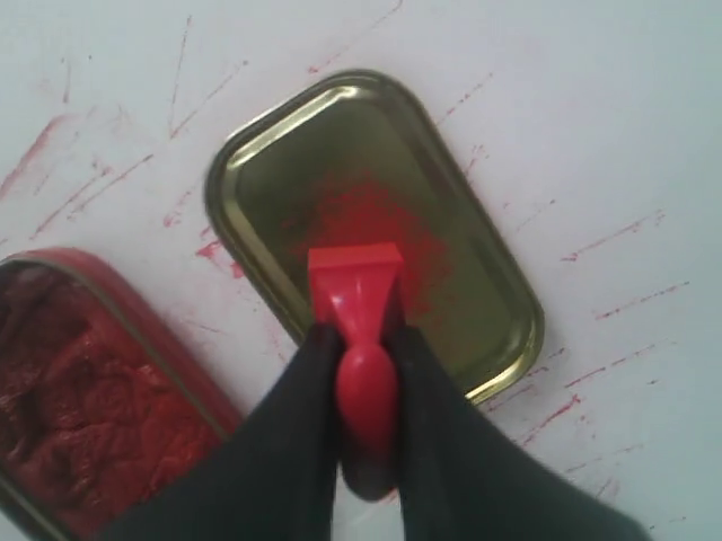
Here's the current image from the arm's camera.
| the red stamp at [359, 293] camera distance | 10.6 centimetres |
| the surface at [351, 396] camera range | 9.4 centimetres |
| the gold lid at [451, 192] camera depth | 19.9 centimetres |
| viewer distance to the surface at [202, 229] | 20.1 centimetres |
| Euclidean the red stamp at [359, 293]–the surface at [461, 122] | 11.2 centimetres |
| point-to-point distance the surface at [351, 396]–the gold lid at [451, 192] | 11.9 centimetres |
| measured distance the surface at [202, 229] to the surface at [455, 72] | 10.5 centimetres |
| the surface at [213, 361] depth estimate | 21.0 centimetres |
